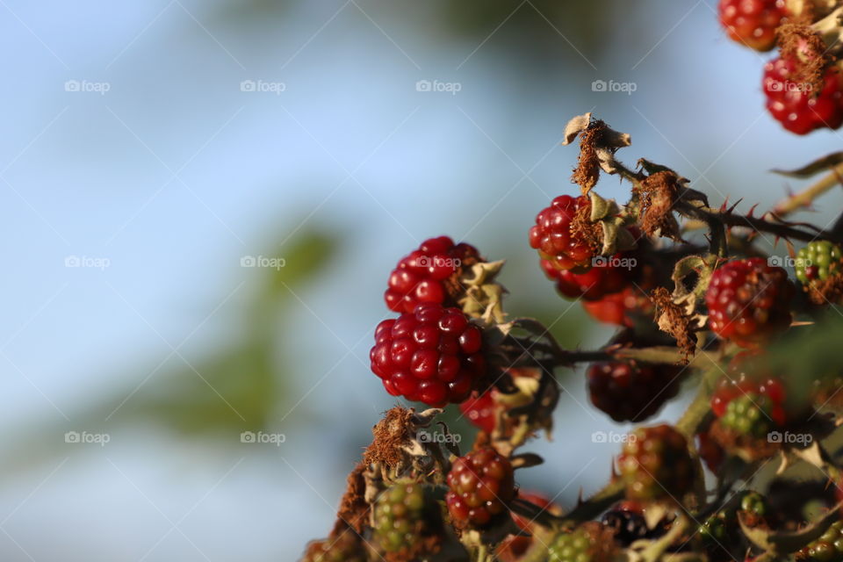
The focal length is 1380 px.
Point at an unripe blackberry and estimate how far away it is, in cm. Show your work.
Location: (429, 355)
Opposite edges: (371, 351), (485, 359)
Apparent size = √((485 - 371)² + (359 - 351)²) = 114 px
True size ≈ 1.8 cm
Distance = focal length · true size / apparent size = 1380 · 1.8 / 114 = 21.8 cm
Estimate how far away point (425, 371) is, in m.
0.206
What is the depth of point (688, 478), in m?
0.178
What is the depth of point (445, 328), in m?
0.212
